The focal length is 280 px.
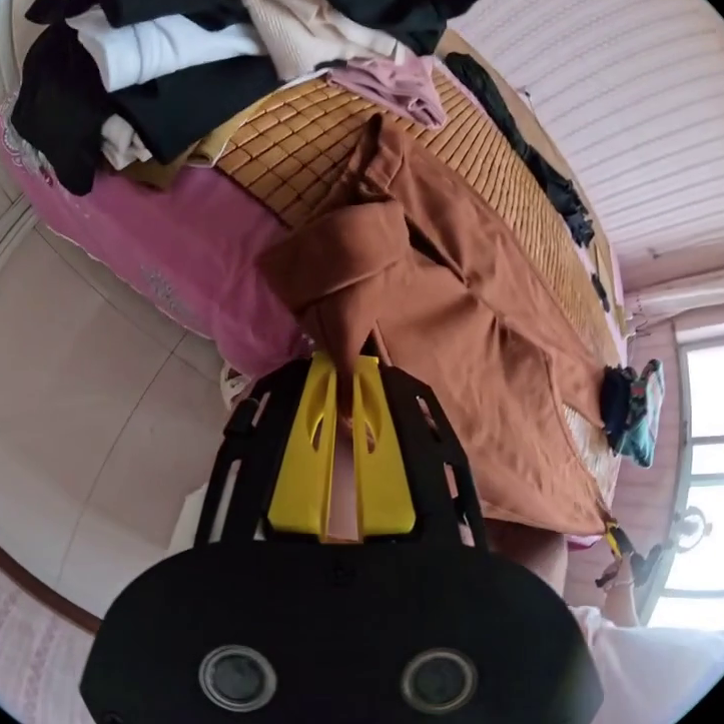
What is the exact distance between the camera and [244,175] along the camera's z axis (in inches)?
11.34

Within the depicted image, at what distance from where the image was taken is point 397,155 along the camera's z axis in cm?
41.0

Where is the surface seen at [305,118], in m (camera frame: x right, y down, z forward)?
(-0.087, -0.390, 0.342)

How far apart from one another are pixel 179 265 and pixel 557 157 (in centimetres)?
220.9

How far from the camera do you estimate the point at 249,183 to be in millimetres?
292

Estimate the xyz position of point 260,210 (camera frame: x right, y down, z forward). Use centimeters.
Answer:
(-12.4, -18.6, 30.3)

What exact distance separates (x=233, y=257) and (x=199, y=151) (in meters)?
0.139

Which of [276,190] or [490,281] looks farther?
[490,281]

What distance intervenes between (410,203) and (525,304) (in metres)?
0.397

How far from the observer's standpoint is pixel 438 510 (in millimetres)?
65

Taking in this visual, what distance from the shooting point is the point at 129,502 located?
60.2 cm

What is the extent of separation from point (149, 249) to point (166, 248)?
27 mm

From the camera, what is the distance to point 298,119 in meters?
0.336

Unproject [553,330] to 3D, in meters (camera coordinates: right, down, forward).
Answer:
(0.559, -0.085, 0.710)

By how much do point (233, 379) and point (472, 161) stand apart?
0.883m

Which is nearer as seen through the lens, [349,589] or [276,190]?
[349,589]

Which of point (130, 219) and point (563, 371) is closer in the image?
point (130, 219)

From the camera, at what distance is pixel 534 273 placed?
2.224 feet

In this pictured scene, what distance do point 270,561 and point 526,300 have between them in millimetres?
741

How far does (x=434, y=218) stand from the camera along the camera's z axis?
45.0cm

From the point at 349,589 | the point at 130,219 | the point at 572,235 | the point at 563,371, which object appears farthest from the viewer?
the point at 572,235

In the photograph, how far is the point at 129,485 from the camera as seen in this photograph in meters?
0.612

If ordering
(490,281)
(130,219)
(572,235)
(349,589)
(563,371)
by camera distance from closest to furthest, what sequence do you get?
(349,589) < (130,219) < (490,281) < (563,371) < (572,235)
